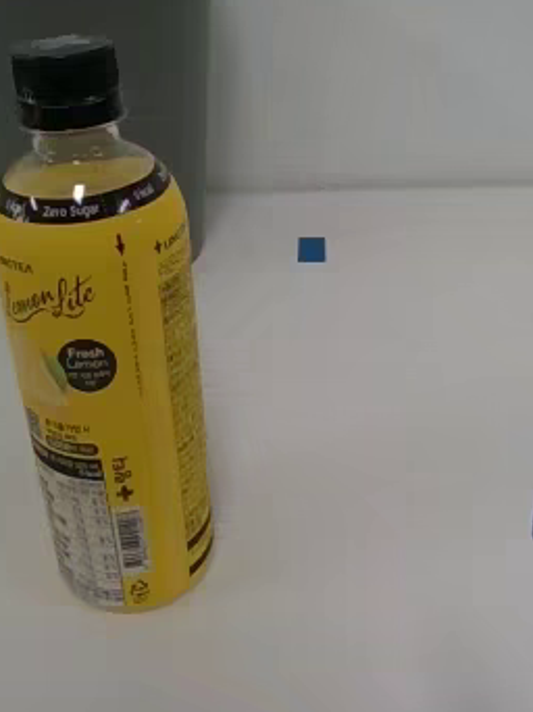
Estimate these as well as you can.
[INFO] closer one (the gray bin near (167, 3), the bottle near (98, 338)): the bottle
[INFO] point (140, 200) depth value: 9.2 inches
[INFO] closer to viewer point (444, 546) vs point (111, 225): point (111, 225)
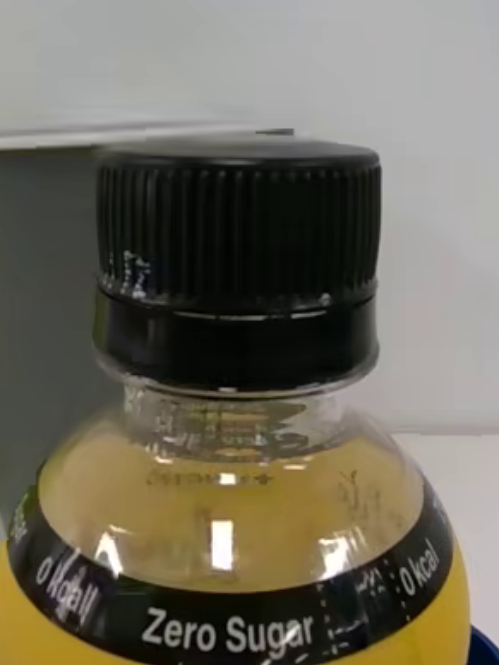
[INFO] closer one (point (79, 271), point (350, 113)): point (79, 271)
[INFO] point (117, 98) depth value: 17.1 inches
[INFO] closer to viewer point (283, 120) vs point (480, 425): point (283, 120)
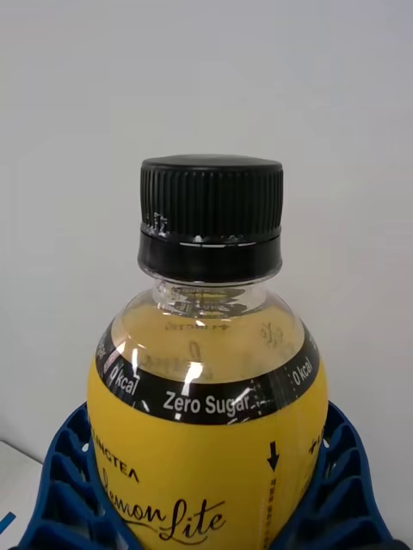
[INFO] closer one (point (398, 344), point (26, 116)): point (398, 344)
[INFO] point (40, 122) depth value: 12.5 inches
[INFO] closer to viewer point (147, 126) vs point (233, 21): point (233, 21)
